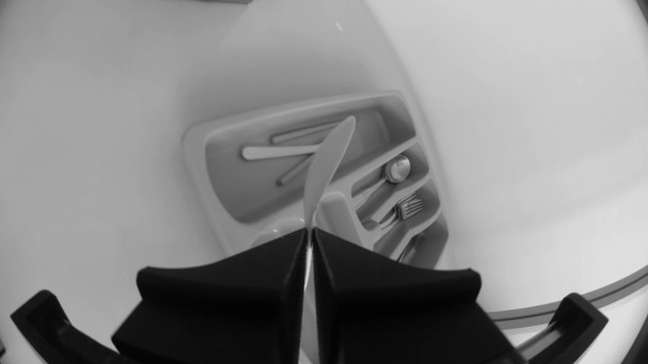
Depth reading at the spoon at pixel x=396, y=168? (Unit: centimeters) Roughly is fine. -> About 38 centimetres
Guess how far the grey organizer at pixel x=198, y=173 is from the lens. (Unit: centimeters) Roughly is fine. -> About 15 centimetres
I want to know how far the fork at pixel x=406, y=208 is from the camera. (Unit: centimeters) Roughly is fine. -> About 38 centimetres
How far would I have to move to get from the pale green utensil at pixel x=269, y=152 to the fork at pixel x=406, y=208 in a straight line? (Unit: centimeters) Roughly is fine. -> About 26 centimetres
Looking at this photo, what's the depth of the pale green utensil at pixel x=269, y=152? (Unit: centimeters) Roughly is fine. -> About 23 centimetres
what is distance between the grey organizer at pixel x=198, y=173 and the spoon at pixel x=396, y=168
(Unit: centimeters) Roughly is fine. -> About 30 centimetres
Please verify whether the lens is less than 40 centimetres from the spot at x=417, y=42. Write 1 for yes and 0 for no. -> 0
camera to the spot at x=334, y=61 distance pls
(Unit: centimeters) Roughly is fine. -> About 37 centimetres
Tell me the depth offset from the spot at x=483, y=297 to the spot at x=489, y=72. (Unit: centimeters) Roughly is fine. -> About -18 centimetres
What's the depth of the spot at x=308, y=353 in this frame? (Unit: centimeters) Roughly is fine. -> About 20 centimetres
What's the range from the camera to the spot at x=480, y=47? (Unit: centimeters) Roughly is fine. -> About 48 centimetres
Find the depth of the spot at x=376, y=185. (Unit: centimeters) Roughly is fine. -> About 35 centimetres
